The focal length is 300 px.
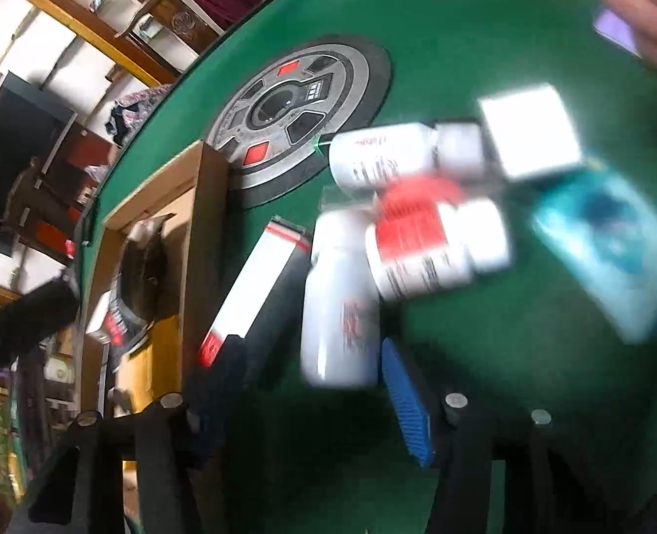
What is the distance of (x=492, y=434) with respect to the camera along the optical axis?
6.0 centimetres

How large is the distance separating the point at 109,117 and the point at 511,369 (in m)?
2.037

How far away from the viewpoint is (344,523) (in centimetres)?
10.9

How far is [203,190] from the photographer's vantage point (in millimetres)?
202

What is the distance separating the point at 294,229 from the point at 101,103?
219.8 centimetres

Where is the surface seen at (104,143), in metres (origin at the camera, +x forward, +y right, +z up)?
(1.535, -1.533, 0.861)

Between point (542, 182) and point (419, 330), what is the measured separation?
0.294 feet

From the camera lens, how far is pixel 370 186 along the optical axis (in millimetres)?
145

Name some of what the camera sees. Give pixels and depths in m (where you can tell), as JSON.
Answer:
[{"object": "white bottle", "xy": [340, 303], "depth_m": 0.120}, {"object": "dark TV", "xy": [8, 160]}]

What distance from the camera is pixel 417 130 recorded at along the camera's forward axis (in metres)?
0.128

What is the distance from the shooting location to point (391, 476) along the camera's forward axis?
11.1cm

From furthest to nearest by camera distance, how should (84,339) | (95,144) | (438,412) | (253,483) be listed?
(95,144), (84,339), (253,483), (438,412)

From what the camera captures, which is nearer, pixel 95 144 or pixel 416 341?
pixel 416 341

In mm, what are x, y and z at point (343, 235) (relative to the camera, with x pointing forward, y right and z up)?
(133, 7, 14)

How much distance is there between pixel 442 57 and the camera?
176mm

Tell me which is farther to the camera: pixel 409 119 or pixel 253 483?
pixel 409 119

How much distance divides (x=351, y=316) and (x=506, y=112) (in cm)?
10.0

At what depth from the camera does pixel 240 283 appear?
6.08 inches
